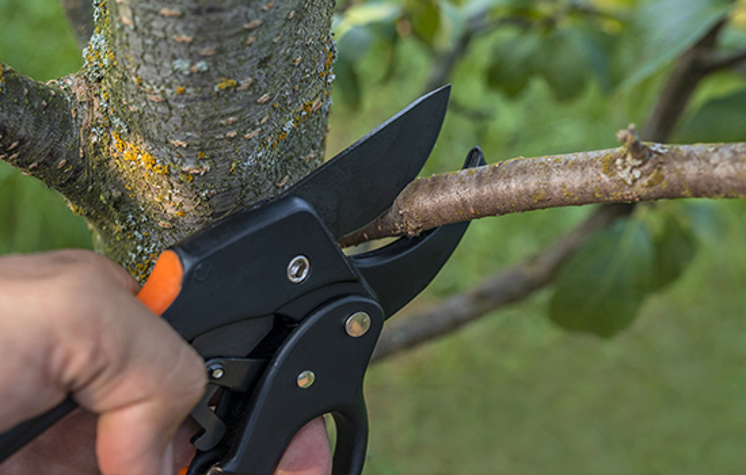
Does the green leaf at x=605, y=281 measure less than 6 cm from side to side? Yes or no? Yes
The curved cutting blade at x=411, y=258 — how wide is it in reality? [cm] 1.6 cm
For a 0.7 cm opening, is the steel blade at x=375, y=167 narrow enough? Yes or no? No
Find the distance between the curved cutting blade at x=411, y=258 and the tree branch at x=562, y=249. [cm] 22.3 cm
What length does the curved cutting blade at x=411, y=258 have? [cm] 5.1 cm
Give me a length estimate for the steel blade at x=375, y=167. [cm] 4.8 cm
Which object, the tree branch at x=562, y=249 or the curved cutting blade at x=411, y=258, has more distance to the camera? The tree branch
